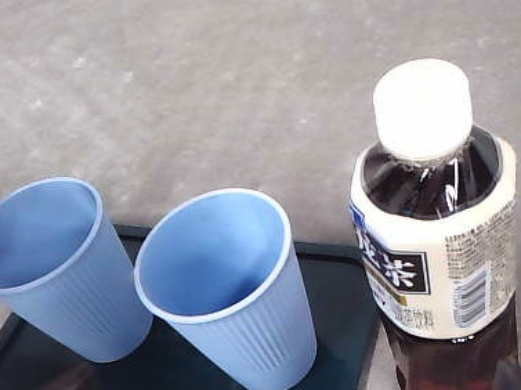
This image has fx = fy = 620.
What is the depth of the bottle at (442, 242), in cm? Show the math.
True span ≈ 5.7 cm
Edges: (358, 243), (515, 242)
Span in the image = √((515 − 358)² + (243 − 242)²) = 157 px
Depth = focal length × true span ÷ span in the image = 620 × 5.7 ÷ 157 = 22.5 cm
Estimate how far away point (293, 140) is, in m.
0.51
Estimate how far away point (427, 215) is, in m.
0.21
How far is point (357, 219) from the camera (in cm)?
23.1
